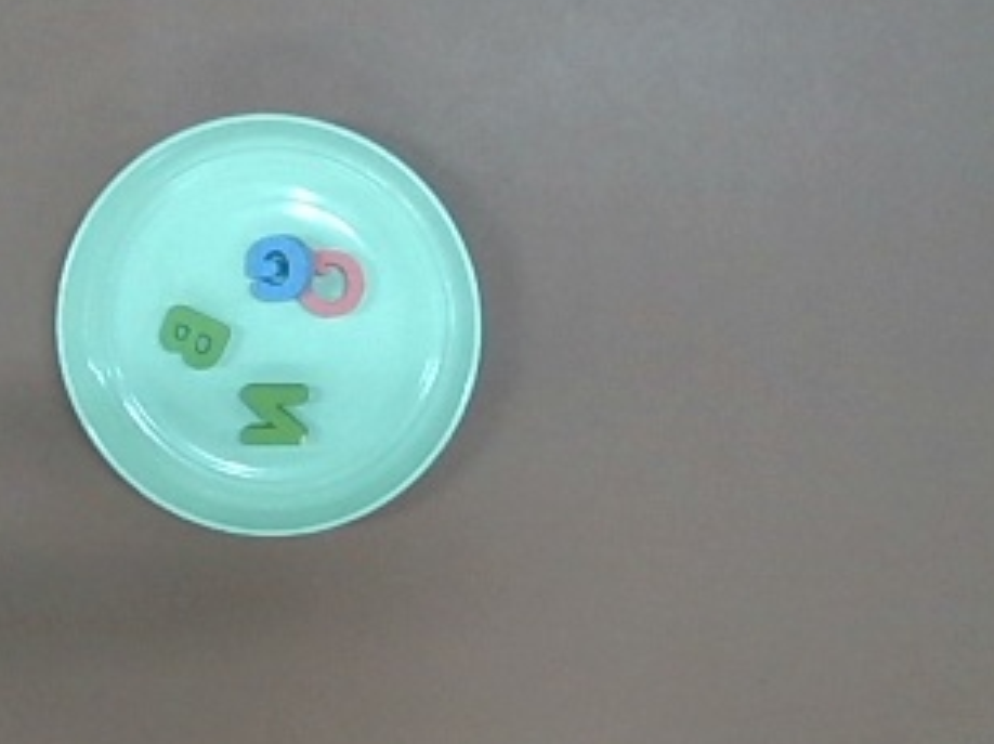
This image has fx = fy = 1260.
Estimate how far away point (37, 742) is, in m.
0.642
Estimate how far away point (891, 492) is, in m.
0.622
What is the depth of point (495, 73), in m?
0.594
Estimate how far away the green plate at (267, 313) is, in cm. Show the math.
Physical span ~ 19.7 cm
Edges: (120, 175), (418, 474)
Apparent span = sqrt((418 - 120)**2 + (474 - 175)**2) = 422 px
Distance from the camera = focal length * physical span / apparent span = 1260 * 19.7 / 422 = 58.8 cm
